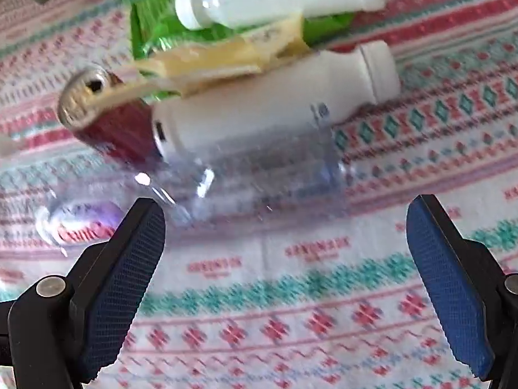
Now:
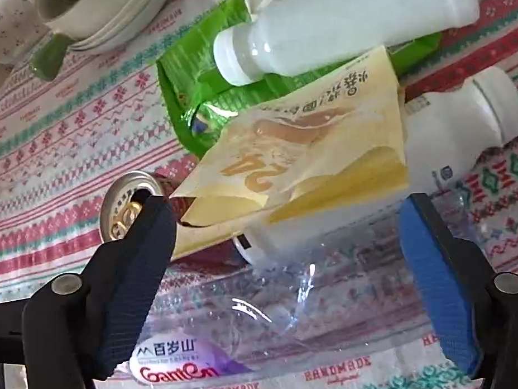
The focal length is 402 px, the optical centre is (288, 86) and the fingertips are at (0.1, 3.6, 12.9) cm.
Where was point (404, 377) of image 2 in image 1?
[266, 282]
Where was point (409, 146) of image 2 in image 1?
[297, 83]
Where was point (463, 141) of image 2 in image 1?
[340, 88]
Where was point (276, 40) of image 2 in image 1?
out of view
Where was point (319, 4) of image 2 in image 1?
out of view
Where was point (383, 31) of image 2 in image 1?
[304, 3]
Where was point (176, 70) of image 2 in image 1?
[145, 11]
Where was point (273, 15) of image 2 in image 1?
out of view
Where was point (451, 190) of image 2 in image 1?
[328, 130]
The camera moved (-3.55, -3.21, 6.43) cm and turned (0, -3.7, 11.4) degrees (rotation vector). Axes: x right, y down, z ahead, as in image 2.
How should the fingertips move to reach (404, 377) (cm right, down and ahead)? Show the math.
In image 1: (266, 282)
Lens distortion: too large to triangulate
Depth ~ 16.3 cm
Right of the camera ~ 6.1 cm
Down from the camera ~ 15.2 cm
From the fingertips = (right, down, depth) - fingertips = (6.1, 15.2, 16.3) - (0.1, 3.6, 12.9) = (6.0, 11.6, 3.4) cm
Is that point where the fingertips would close? no
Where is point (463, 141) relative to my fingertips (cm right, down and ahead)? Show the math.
In image 1: (340, 88)
Lens distortion: too large to triangulate
Depth ~ 17.1 cm
Right of the camera ~ 8.0 cm
Down from the camera ~ 2.5 cm
From the fingertips = (right, down, depth) - fingertips = (8.0, 2.5, 17.1) - (0.1, 3.6, 12.9) = (7.9, -1.1, 4.2) cm
Is that point where the fingertips would close? no
